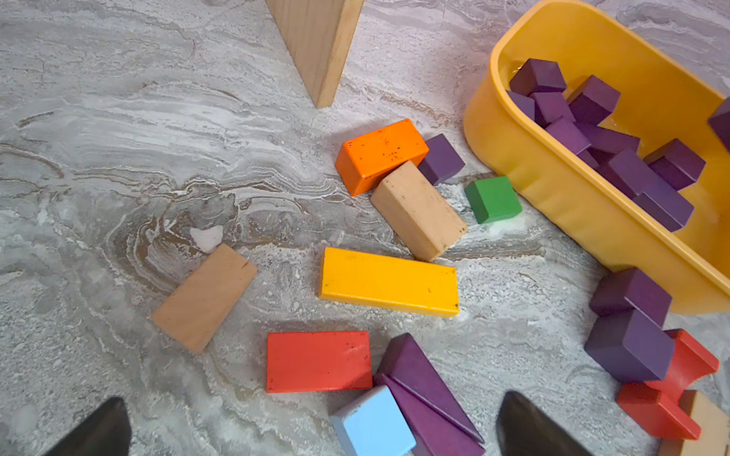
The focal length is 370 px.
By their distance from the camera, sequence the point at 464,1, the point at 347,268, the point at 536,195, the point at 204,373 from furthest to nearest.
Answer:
1. the point at 464,1
2. the point at 536,195
3. the point at 347,268
4. the point at 204,373

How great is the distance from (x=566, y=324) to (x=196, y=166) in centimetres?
28.3

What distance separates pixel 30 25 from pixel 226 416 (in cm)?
30.8

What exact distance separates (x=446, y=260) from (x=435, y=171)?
6.2 cm

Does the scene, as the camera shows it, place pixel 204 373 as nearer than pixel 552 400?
Yes

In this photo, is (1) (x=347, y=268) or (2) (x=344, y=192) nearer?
(1) (x=347, y=268)

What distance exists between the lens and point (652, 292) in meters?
0.287

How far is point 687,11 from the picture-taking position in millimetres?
513

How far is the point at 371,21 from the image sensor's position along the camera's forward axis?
0.355 m

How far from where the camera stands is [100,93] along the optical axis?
24.9 centimetres

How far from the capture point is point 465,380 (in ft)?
0.842

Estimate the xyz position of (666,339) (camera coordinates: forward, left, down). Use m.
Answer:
(0.275, -0.190, 0.065)

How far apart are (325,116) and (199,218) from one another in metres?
0.126

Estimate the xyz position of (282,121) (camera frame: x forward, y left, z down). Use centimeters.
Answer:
(28.5, 6.6, -7.9)

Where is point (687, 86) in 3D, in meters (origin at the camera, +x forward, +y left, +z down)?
(0.336, -0.259, -0.110)

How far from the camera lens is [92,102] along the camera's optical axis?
9.63 inches

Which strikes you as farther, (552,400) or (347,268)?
(552,400)

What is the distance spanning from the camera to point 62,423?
182mm

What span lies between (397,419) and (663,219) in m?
0.280

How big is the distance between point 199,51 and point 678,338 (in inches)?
15.54

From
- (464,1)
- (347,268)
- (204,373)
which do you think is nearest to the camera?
(204,373)

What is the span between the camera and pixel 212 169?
254 millimetres

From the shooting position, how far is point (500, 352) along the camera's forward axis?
27.1cm
